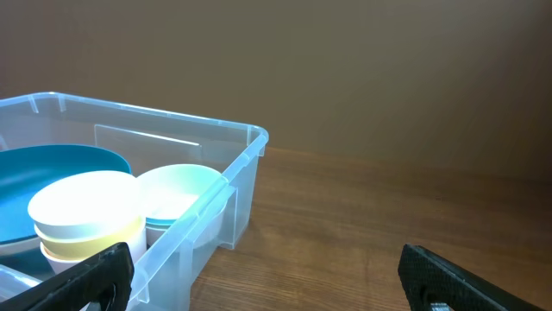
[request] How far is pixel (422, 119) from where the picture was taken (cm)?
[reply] 57.1 centimetres
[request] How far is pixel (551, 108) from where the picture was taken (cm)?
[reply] 52.8 centimetres
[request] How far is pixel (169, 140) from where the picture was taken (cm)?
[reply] 40.3 centimetres
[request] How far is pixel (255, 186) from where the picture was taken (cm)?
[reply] 48.8 centimetres
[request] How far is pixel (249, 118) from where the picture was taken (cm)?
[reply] 62.2 centimetres
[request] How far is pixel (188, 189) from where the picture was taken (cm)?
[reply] 39.7 centimetres
